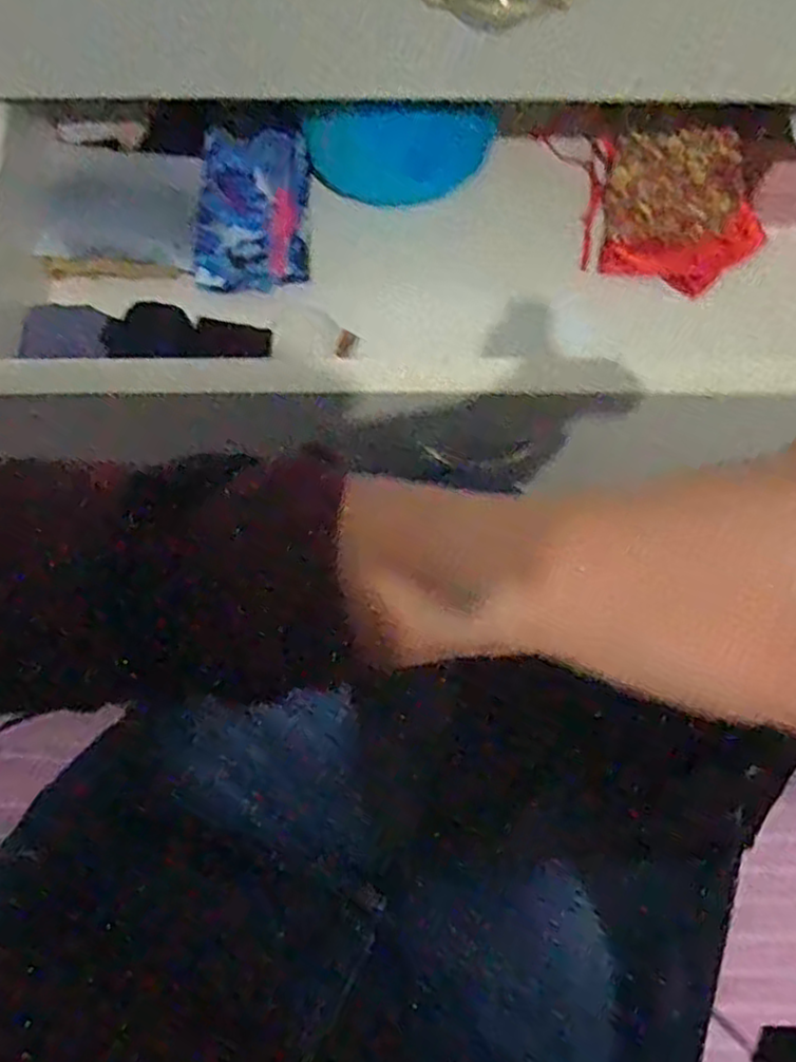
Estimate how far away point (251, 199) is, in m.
0.745
